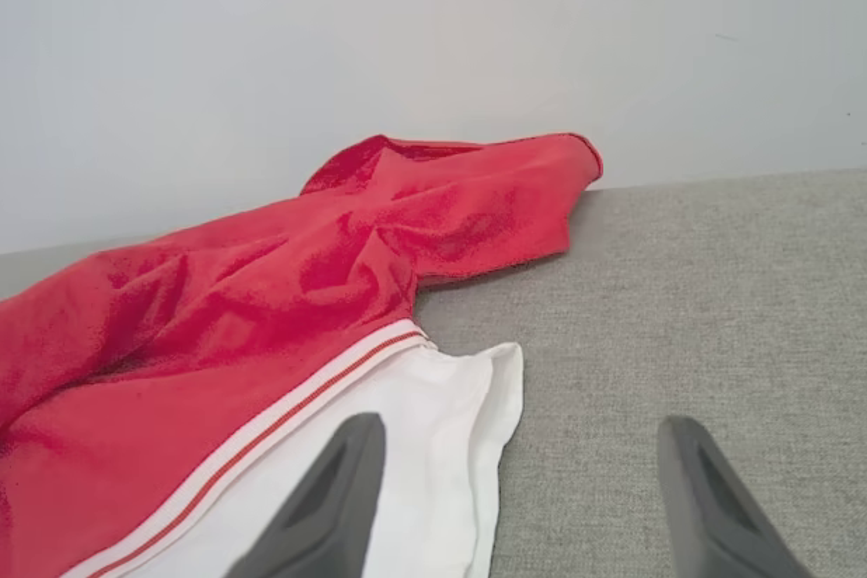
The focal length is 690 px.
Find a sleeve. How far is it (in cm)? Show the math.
Location: (473, 218)
Edges: (378, 214), (574, 203)
Apparent span = √((574 - 378)² + (214 - 203)²) = 196 px
Physical span ≈ 9.2 cm
Depth = focal length × physical span / apparent span = 690 × 9.2 / 196 = 32.4 cm
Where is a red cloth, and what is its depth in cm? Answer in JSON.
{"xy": [93, 382], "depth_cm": 28.2}
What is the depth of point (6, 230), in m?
0.65
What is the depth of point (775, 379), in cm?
23.7
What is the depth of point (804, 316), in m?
0.26
